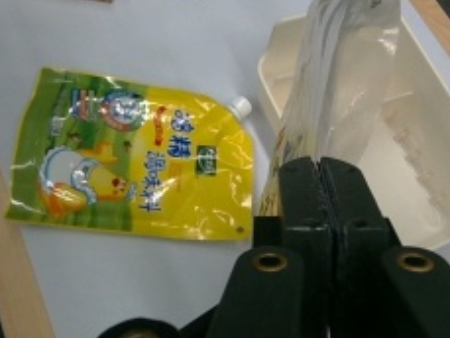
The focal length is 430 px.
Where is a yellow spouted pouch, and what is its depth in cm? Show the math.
Location: (130, 166)
Endpoints: (16, 143), (253, 170)
Span in pixels = sqrt((253 - 16)^2 + (170 - 143)^2) = 239 px
Actual span ≈ 20.0 cm
Distance from the camera = focal length * actual span / span in pixels = 430 * 20.0 / 239 = 36.0 cm
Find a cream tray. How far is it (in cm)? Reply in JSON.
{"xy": [441, 187], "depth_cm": 42.2}
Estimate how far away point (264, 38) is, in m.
0.48
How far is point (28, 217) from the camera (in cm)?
34.3
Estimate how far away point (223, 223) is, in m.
0.38
